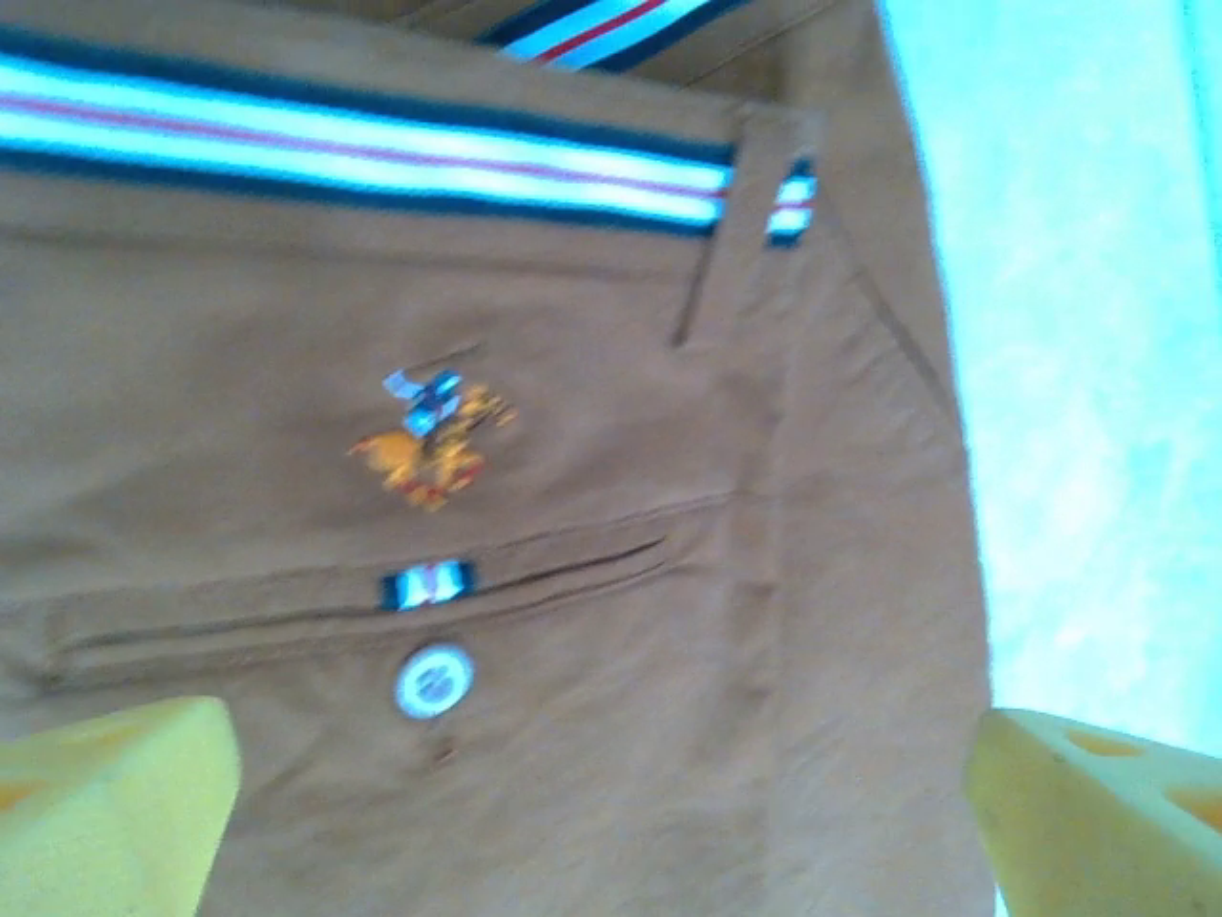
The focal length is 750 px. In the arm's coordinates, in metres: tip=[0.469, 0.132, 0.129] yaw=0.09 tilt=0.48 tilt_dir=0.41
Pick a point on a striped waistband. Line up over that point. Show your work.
Striped waistband: pixel (382, 161)
Where the gripper would land: (450, 532)
Offset right in the picture ≈ -0.008 m
Offset up in the picture ≈ 0.072 m
Picture right, in the arm's axes = (cos(yaw), sin(yaw)) = (cos(0.09), sin(0.09)) = (0.996, 0.090)
Picture up, in the arm's axes = (-sin(yaw), cos(yaw)) = (-0.090, 0.996)
Move = offset right × picture right + offset up × picture up = -0.008 × (0.996, 0.090) + 0.072 × (-0.090, 0.996) = (-0.014, 0.071) m
New position = tip + move = (0.469, 0.132) + (-0.014, 0.071) = (0.455, 0.203) m
Distance to move = √((-0.014)² + 0.071²) = 0.072 m
Lined up before the move (within 0.02 m)? 0.072 ≥ 0.02, so no
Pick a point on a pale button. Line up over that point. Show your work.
Pale button: pixel (436, 679)
Where the gripper would land: (450, 532)
Offset right in the picture ≈ -0.006 m
Offset up in the picture ≈ -0.030 m
Picture right, in the arm's axes = (cos(yaw), sin(yaw)) = (cos(0.09), sin(0.09)) = (0.996, 0.090)
Picture up, in the arm's axes = (-sin(yaw), cos(yaw)) = (-0.090, 0.996)
Move = offset right × picture right + offset up × picture up = -0.006 × (0.996, 0.090) + (-0.030) × (-0.090, 0.996) = (-0.003, -0.030) m
New position = tip + move = (0.469, 0.132) + (-0.003, -0.030) = (0.466, 0.102) m
Distance to move = √((-0.003)² + (-0.030)²) = 0.030 m
Lined up before the move (within 0.02 m)? 0.030 ≥ 0.02, so no
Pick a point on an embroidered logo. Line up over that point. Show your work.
Embroidered logo: pixel (436, 444)
Where the gripper would land: (450, 532)
Offset right in the picture ≈ 0.000 m
Offset up in the picture ≈ 0.018 m
Picture right, in the arm's axes = (cos(yaw), sin(yaw)) = (cos(0.09), sin(0.09)) = (0.996, 0.090)
Picture up, in the arm's axes = (-sin(yaw), cos(yaw)) = (-0.090, 0.996)
Move = offset right × picture right + offset up × picture up = 0.000 × (0.996, 0.090) + 0.018 × (-0.090, 0.996) = (-0.002, 0.018) m
New position = tip + move = (0.469, 0.132) + (-0.002, 0.018) = (0.467, 0.150) m
Distance to move = √((-0.002)² + 0.018²) = 0.018 m
Lined up before the move (within 0.02 m)? 0.018 < 0.02, so yes
